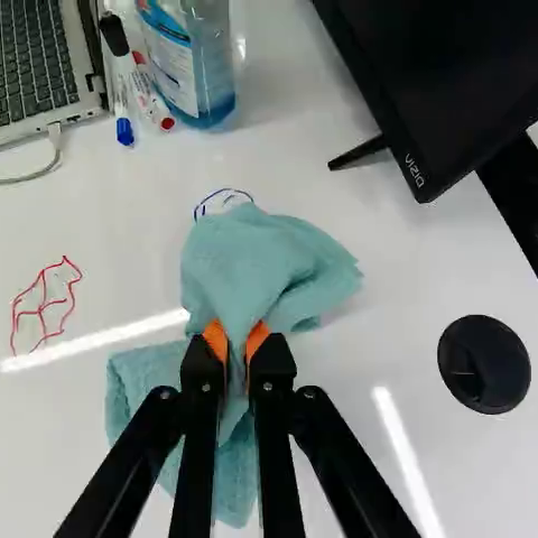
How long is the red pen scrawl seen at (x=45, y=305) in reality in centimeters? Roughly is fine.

10cm.

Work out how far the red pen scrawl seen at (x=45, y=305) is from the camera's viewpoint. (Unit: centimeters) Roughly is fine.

27cm.

